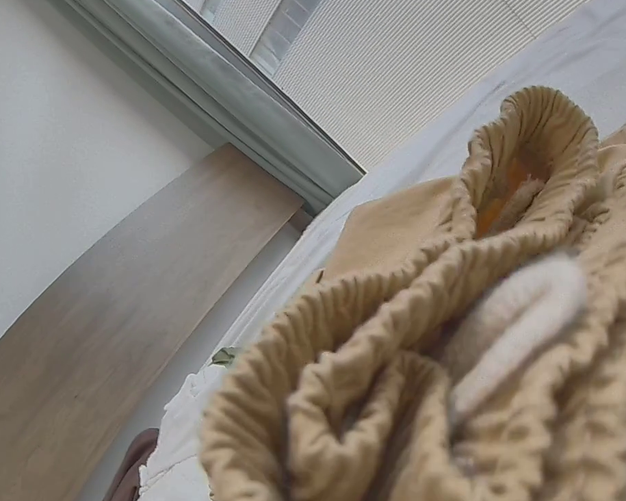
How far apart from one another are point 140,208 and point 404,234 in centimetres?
111.8

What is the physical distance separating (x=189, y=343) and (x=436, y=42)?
1145 mm

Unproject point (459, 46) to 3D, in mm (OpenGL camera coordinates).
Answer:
(396, 607, -898)

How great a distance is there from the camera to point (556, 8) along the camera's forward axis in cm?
68.9

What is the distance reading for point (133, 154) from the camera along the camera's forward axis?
49.81 inches

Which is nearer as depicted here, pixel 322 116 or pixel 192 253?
pixel 192 253

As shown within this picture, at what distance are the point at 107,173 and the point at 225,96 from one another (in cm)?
48.1

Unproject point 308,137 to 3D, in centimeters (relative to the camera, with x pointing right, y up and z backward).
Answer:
(-2.3, 39.3, -123.1)

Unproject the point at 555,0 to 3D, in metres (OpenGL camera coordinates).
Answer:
(0.590, 0.684, -0.681)

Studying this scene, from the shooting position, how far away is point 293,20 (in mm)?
1132

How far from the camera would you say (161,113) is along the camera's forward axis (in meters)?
1.401

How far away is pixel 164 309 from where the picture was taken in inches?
39.45

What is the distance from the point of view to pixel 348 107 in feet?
3.982

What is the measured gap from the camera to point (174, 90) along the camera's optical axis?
1317 millimetres

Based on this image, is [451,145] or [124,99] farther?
[124,99]

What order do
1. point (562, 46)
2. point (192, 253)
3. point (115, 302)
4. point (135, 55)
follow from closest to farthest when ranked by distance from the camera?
point (562, 46), point (115, 302), point (192, 253), point (135, 55)

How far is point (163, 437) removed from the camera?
15.18 inches

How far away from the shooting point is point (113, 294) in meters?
0.962

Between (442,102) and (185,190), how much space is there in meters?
0.890

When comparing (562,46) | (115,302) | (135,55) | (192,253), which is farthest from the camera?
(135,55)

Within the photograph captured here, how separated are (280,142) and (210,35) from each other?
0.532 metres

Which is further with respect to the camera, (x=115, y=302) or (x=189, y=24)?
(x=189, y=24)

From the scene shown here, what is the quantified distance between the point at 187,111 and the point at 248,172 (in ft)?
1.182
